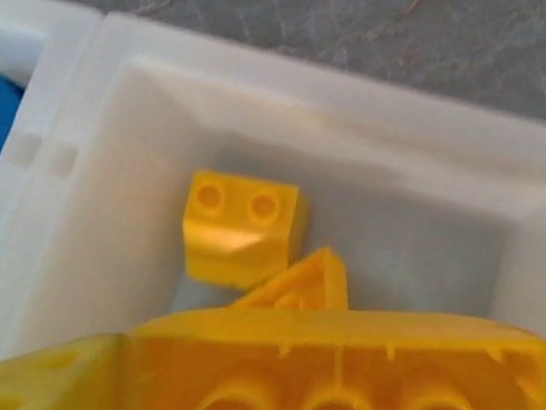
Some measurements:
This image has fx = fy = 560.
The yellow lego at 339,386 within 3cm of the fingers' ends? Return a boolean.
True
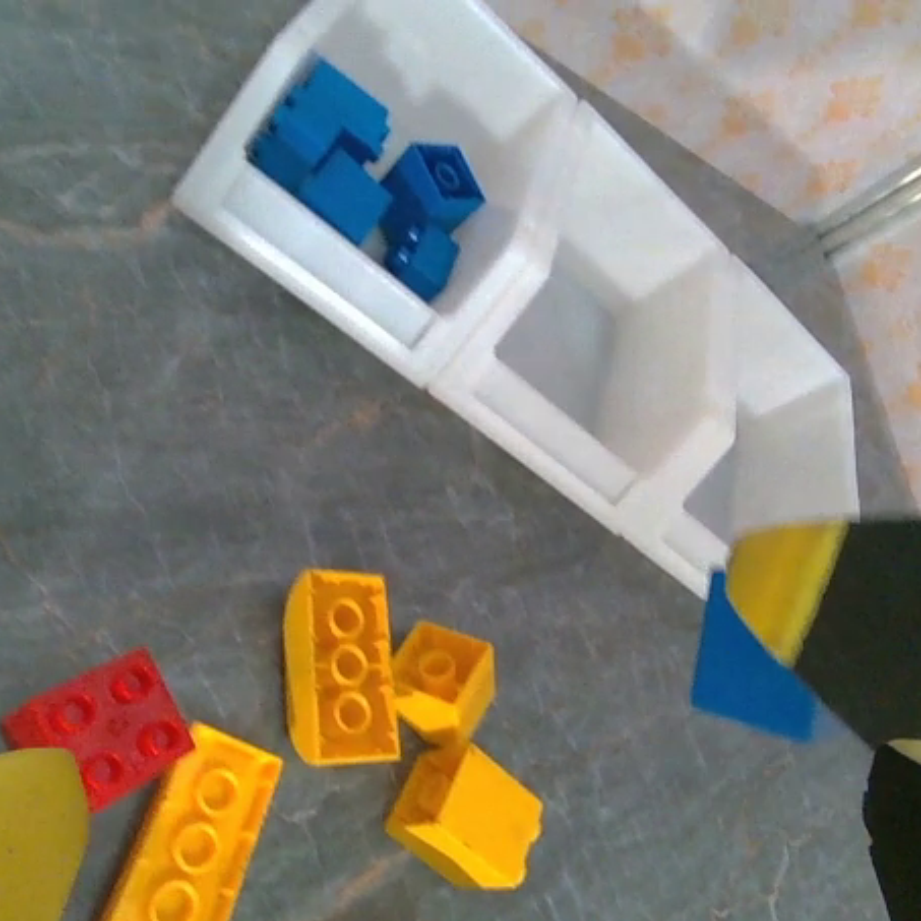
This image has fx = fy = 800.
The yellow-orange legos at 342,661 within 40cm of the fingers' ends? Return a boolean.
True
